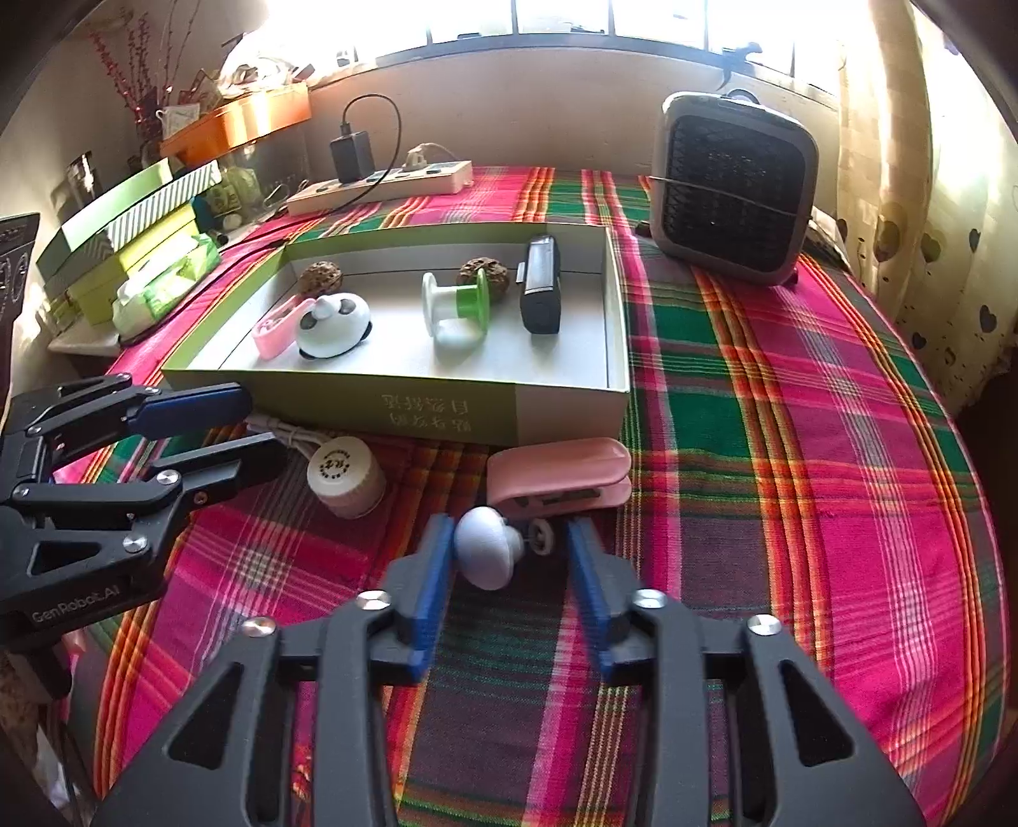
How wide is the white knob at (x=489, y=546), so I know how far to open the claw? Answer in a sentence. It measures about 2.1 centimetres.
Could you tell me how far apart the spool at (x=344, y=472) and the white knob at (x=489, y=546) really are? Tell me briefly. Roughly 6.2 centimetres in a straight line.
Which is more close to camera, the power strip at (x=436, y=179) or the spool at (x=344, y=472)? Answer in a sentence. The nearer one is the spool.
